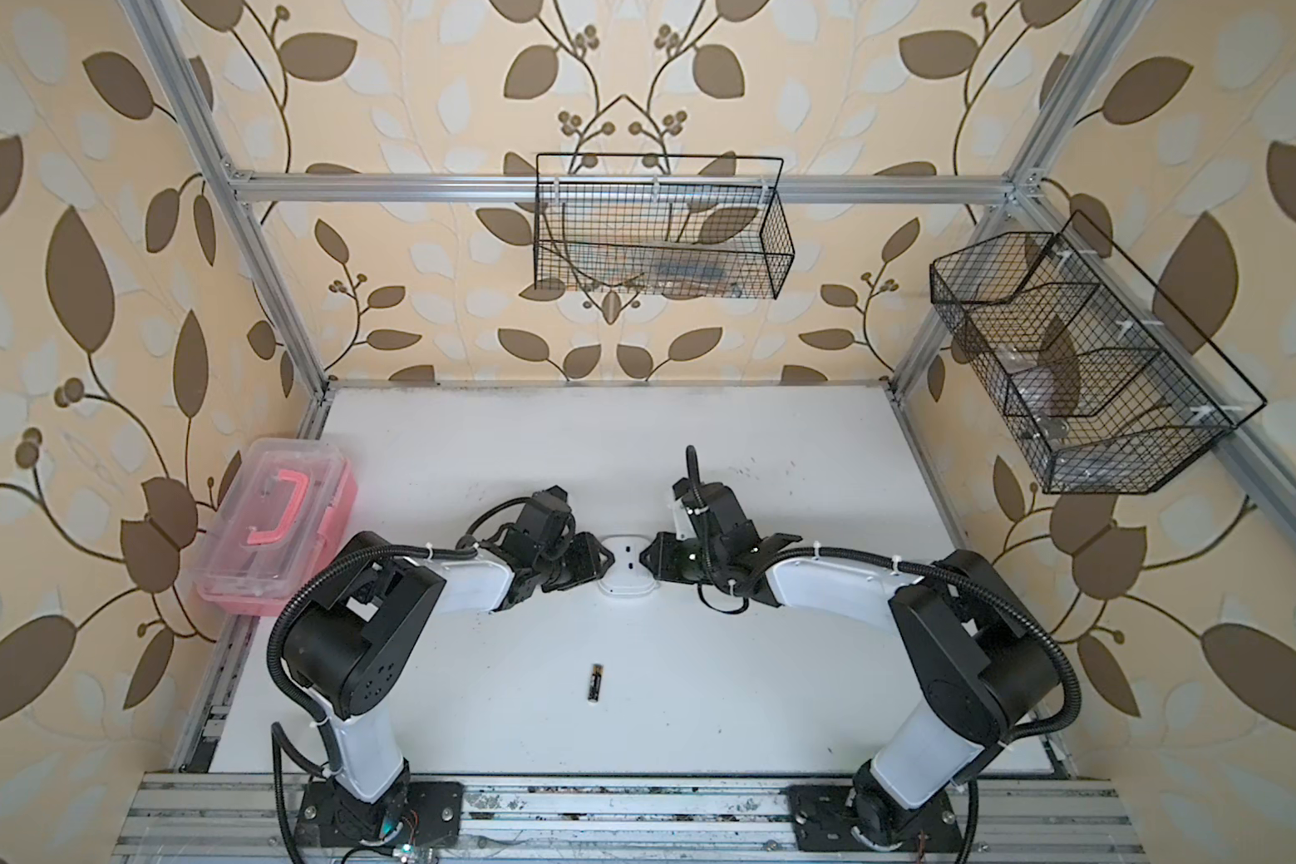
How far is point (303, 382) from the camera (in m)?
1.233
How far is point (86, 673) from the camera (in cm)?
69.6
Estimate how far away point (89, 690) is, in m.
0.707
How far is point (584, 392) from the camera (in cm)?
123.1
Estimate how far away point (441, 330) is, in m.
1.172
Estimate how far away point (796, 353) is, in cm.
119.9
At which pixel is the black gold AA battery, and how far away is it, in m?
(597, 680), 0.853 m
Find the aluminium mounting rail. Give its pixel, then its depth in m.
(165, 819), 0.762 m
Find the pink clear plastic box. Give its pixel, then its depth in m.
(289, 504), 0.912 m
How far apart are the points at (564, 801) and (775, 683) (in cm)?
33.0
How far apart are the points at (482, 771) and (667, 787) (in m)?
0.238
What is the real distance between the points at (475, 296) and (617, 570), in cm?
54.7
